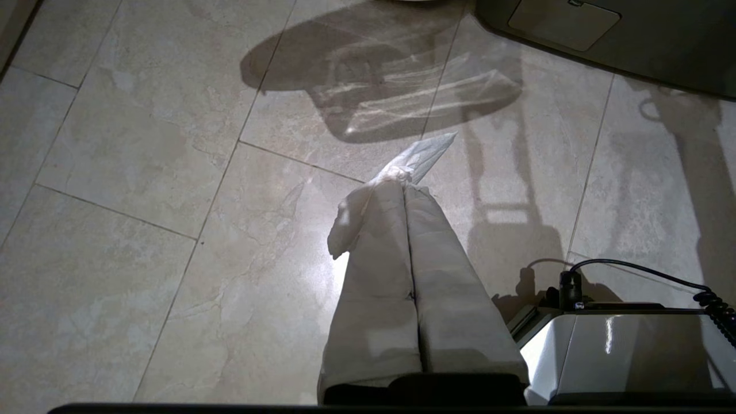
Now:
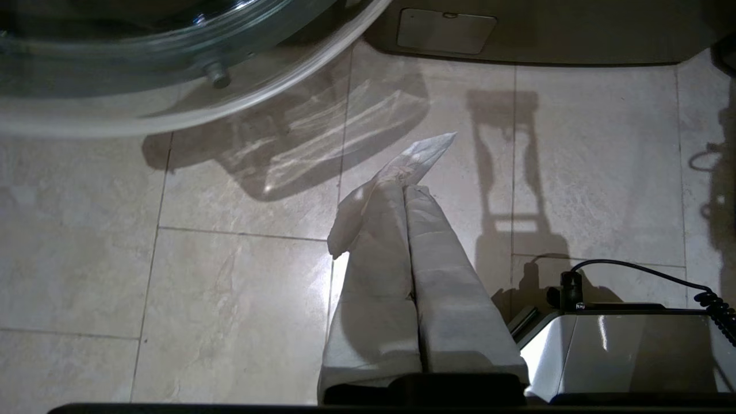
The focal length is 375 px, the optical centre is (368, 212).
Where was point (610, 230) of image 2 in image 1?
[671, 254]
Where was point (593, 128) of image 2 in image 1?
[677, 152]
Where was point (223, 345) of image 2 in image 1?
[273, 266]
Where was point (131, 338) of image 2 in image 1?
[189, 237]
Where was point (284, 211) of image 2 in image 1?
[361, 156]
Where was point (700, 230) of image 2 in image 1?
out of view
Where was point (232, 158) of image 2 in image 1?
[322, 94]
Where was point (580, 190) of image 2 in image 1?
[649, 208]
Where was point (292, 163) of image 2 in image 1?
[379, 112]
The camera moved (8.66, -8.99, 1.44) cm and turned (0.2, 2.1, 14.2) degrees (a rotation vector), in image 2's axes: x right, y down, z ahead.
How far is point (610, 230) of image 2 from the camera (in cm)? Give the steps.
In image 1: (671, 254)
Lens distortion: small
With the camera's turn undone = (671, 254) rotated by (-0.2, -2.1, -14.2) degrees = (650, 182)
Disparity in y = 182 − 230 = -48 px
Pixels from centre = 182 − 212 = -30 px
Depth = (focal length × move down − pixels from centre × move ahead) ÷ disparity = (375 × (-8.99) − (-30) × 1.44) ÷ (-48) = (-3371.25 − (-43.2)) ÷ (-48) = -3328.05 ÷ (-48) = 69.3 cm
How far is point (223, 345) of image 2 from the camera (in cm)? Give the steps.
In image 1: (273, 266)
Lens distortion: small
With the camera's turn undone = (273, 266) rotated by (-0.2, -2.1, -14.2) degrees = (275, 291)
Disparity in y = 291 − 345 = -54 px
Pixels from centre = 291 − 212 = 79 px
Depth = (focal length × move down − pixels from centre × move ahead) ÷ disparity = (375 × (-8.99) − 79 × 1.44) ÷ (-54) = (-3371.25 − 113.76) ÷ (-54) = -3485.01 ÷ (-54) = 64.5 cm
